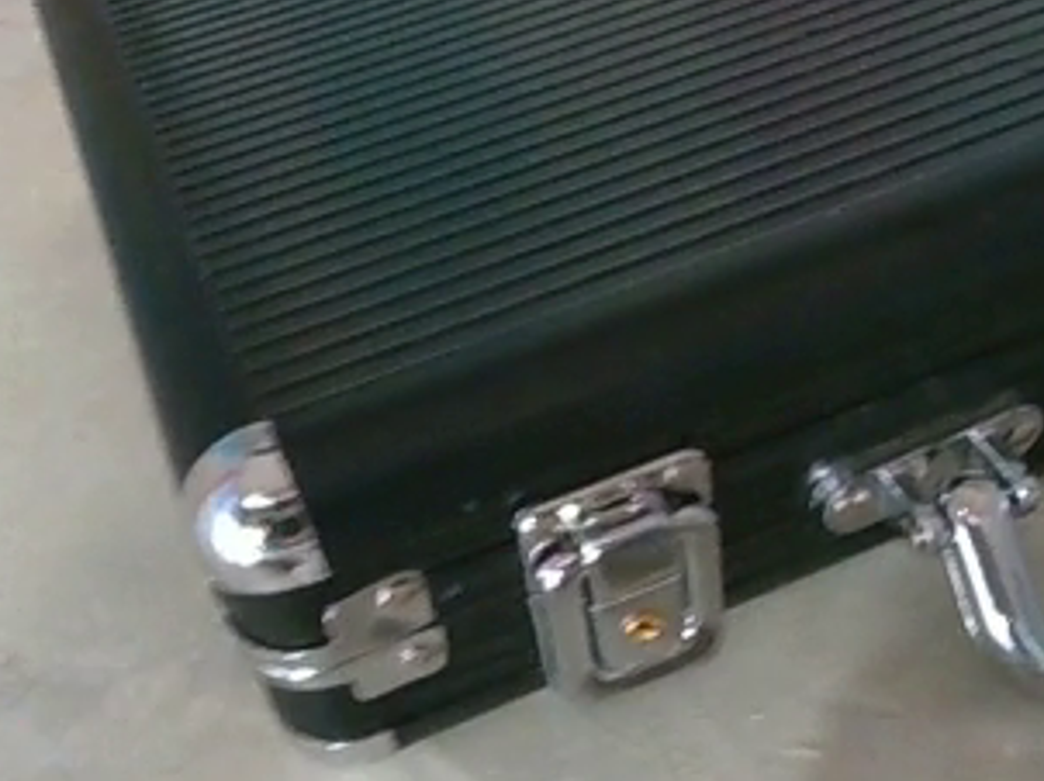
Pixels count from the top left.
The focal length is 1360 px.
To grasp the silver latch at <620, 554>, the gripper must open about 1.1 inches.
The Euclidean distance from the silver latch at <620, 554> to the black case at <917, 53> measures 3.7 inches.
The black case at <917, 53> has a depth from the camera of 8.2 inches.
